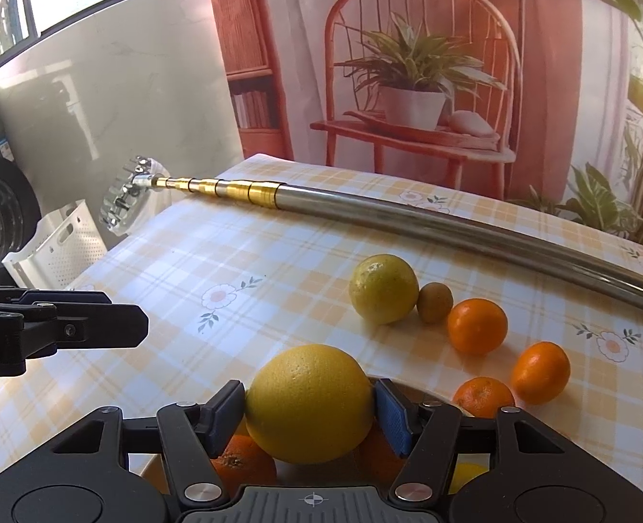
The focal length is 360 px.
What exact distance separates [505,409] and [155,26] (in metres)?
1.328

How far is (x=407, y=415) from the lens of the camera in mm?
93

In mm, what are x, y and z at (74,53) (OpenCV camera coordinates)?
(-849, -775, 882)

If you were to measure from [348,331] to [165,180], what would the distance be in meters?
0.401

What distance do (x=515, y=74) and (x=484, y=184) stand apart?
0.801 feet

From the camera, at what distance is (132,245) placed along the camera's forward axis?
0.386m

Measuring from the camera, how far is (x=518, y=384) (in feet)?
0.579

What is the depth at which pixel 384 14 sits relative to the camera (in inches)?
22.64

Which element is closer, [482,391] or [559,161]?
[482,391]

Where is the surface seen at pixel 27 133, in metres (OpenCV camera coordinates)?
(-1.120, -0.543, 0.970)

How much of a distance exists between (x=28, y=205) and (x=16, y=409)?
3.953 feet

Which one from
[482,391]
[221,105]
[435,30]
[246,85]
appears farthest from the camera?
[221,105]

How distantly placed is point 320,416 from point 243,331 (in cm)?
15.4

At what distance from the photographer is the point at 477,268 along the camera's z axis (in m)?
0.287

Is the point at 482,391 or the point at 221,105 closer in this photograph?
the point at 482,391

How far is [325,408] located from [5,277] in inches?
49.33

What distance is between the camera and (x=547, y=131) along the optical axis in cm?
53.7

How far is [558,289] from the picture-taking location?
0.835 ft

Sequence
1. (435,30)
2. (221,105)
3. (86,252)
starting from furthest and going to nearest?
1. (221,105)
2. (86,252)
3. (435,30)

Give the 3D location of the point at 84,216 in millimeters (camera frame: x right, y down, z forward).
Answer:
(-797, -175, 1021)

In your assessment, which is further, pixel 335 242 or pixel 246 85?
pixel 246 85

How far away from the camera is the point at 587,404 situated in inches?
6.69

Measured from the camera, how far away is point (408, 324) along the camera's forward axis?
246 millimetres
